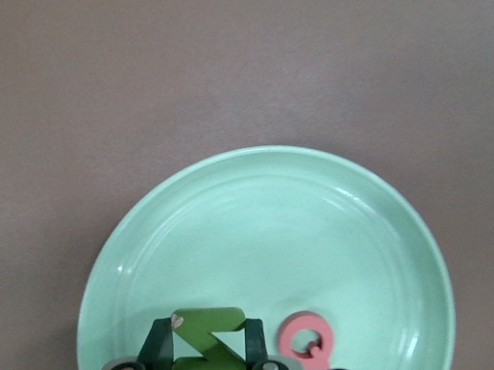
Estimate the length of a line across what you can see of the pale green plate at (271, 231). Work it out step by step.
True size ≈ 18.6 cm
Edge pixels: (99, 255), (451, 293)
Size in the image = √((451 - 99)² + (293 - 255)²) = 354 px
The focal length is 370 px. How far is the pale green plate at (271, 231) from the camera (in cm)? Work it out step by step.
Distance from the camera = focal length · true size / size in the image = 370 · 18.6 / 354 = 19.4 cm
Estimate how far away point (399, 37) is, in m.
0.218
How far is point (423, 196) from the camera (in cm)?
22.5
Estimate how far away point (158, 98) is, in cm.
20.5
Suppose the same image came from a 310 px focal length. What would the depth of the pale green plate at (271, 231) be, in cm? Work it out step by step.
Distance from the camera = focal length · true size / size in the image = 310 · 18.6 / 354 = 16.3 cm
